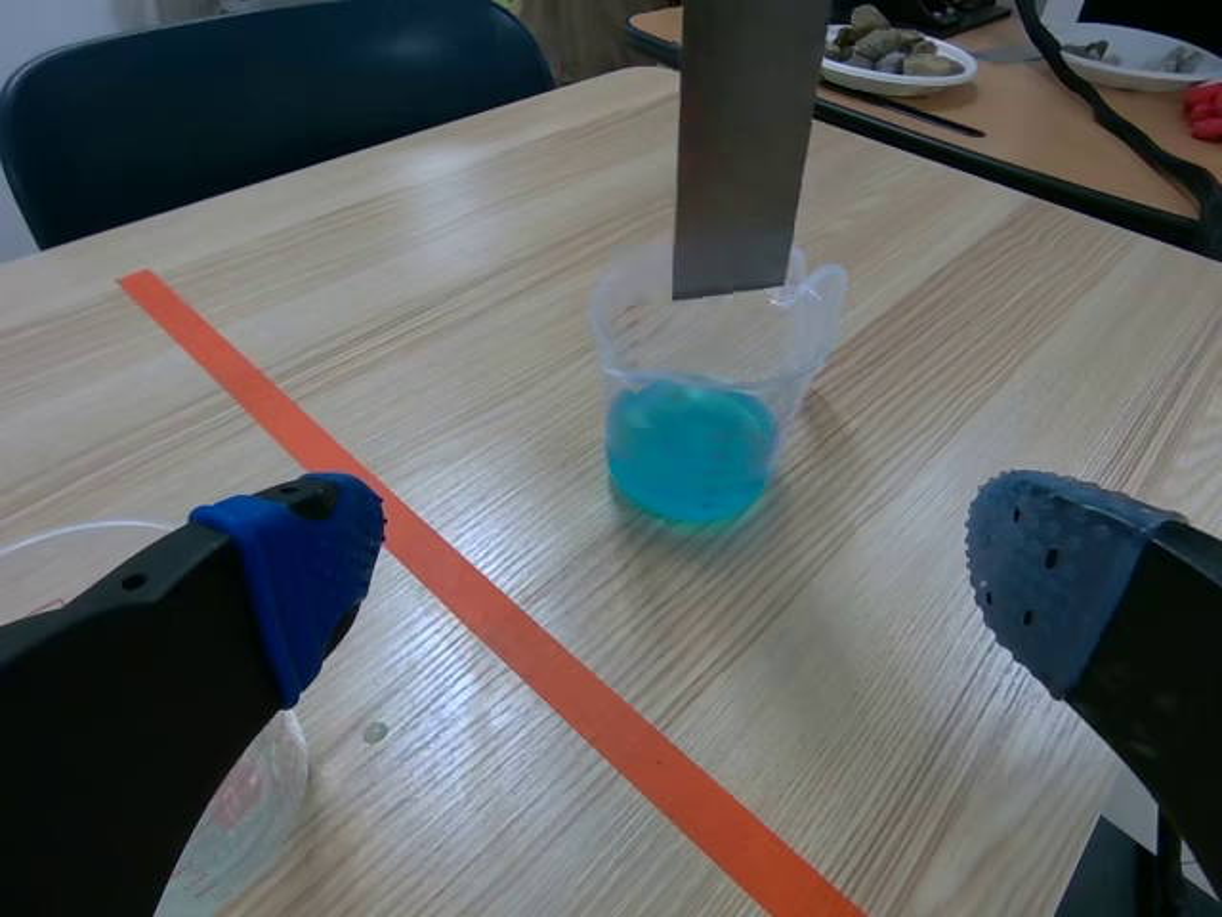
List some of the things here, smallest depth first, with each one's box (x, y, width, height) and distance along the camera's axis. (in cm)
clear plastic measuring cup: [0, 520, 307, 397], 21.2 cm
orange tape strip: [118, 271, 743, 646], 22.9 cm
clear plastic measuring cup: [590, 245, 258, 277], 27.3 cm
dark blue chair: [0, 0, 554, 248], 49.5 cm
gray stone: [903, 53, 61, 23], 67.7 cm
white plate: [821, 25, 155, 72], 67.9 cm
gray stone: [853, 29, 52, 32], 68.3 cm
white plate: [1050, 23, 172, 69], 81.1 cm

